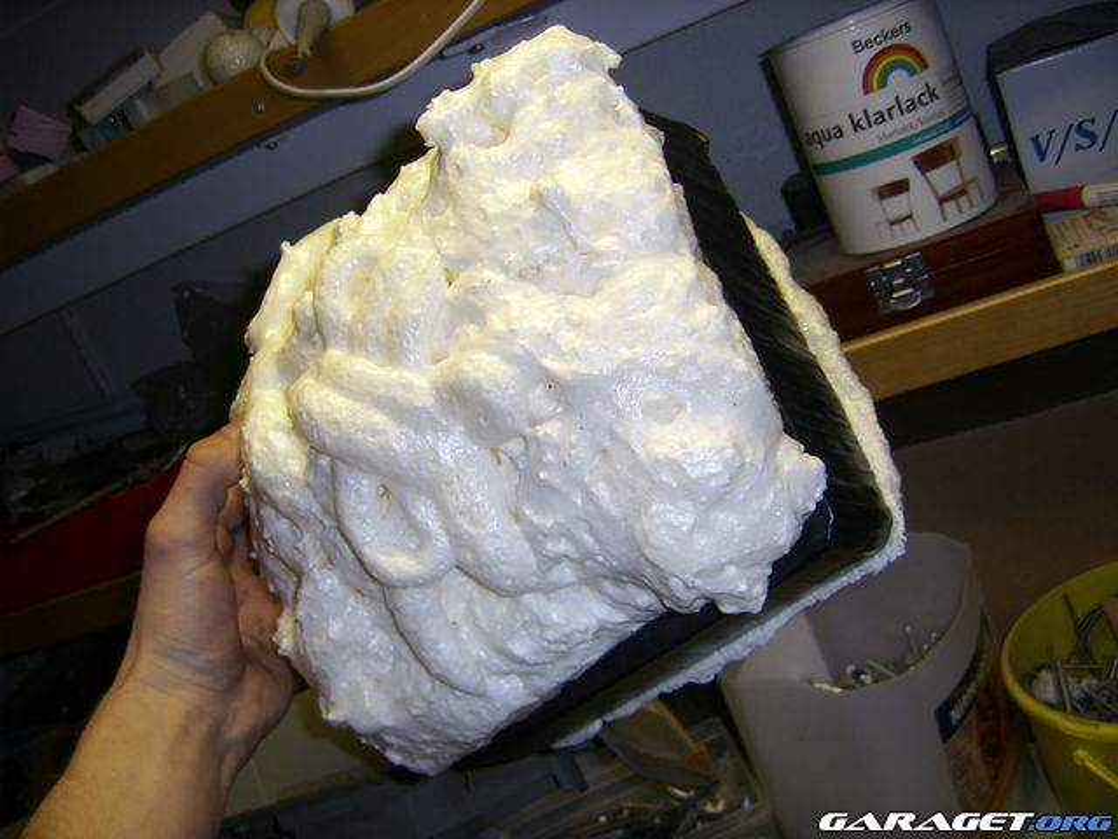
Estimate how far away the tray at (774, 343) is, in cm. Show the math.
Edges: (670, 116), (490, 767)
True size ~ 27.8 cm
Size in the image = sqrt((670 - 490)**2 + (767 - 116)**2) = 675 px
Focal length ~ 1130 px
Depth = focal length * true size / size in the image = 1130 * 27.8 / 675 = 46.5 cm
